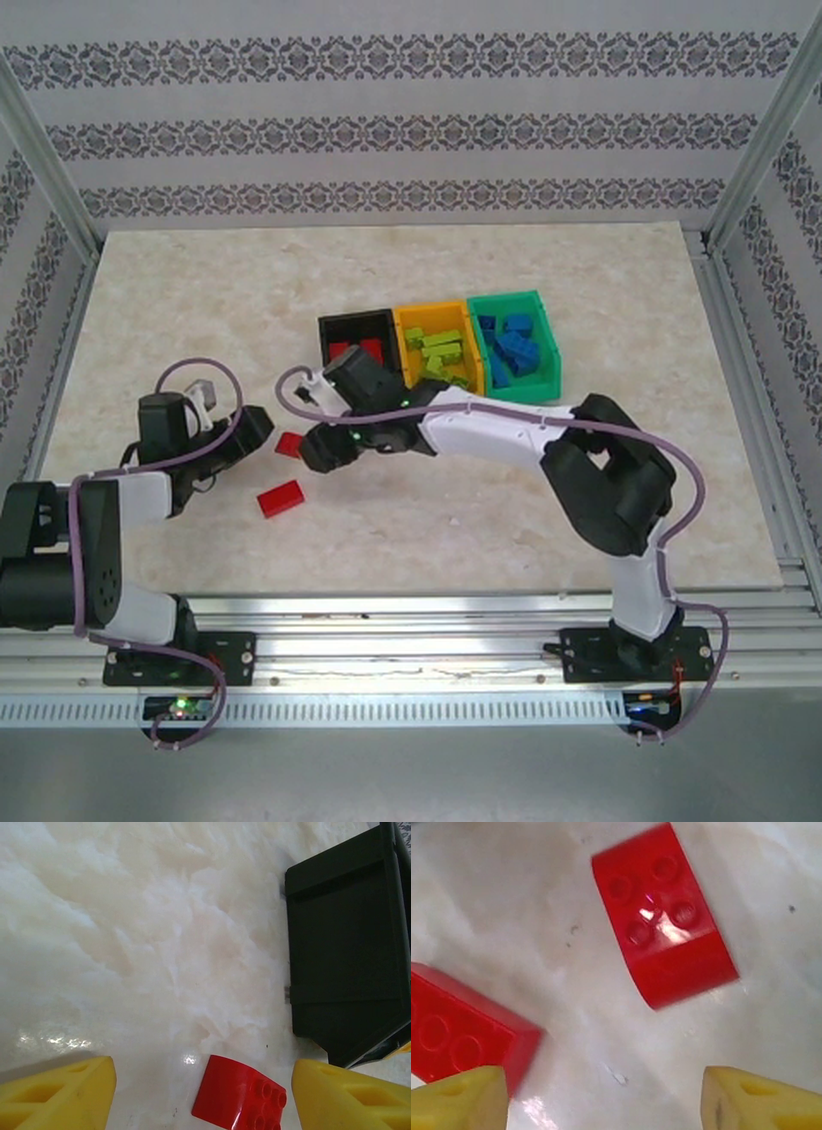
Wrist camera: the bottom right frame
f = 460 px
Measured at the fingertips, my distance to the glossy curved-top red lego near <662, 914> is 6.7 centimeters.
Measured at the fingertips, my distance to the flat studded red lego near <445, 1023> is 9.0 centimeters.
